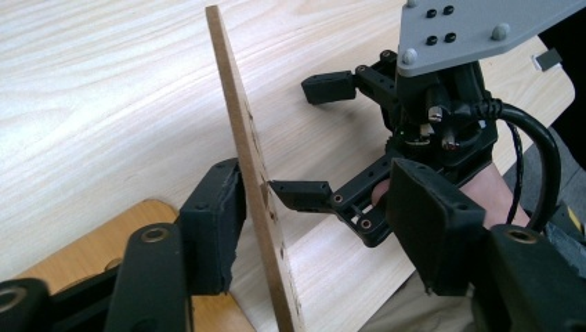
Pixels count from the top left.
Prompt: Tell me how much more distant the point at (516, 40) is than the point at (452, 291). Measure in m.
Response: 0.039

Prompt: Could you estimate how far the point at (478, 85) is from the camera (m)?
Response: 0.134

Prompt: How far does the camera sit from the point at (242, 71) (m)?
Response: 0.245

